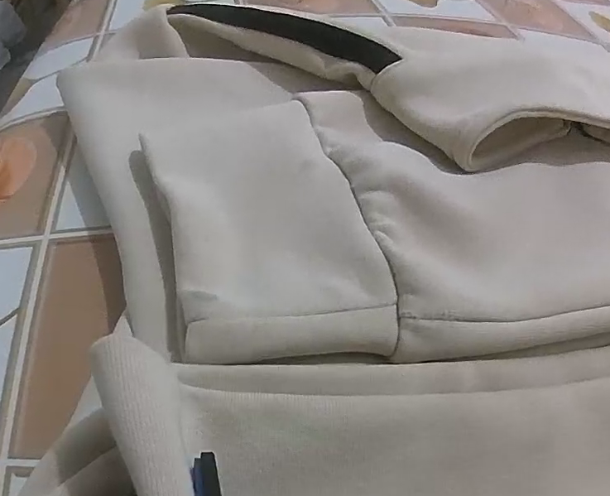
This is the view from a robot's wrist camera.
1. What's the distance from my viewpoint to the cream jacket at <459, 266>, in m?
0.161 m.
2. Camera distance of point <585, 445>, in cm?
13.5 cm.
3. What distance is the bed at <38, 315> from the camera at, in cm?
16.8 cm.
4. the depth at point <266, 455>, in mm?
124 mm.
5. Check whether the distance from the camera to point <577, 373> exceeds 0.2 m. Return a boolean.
False
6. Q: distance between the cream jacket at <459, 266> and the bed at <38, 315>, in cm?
14.9 cm.
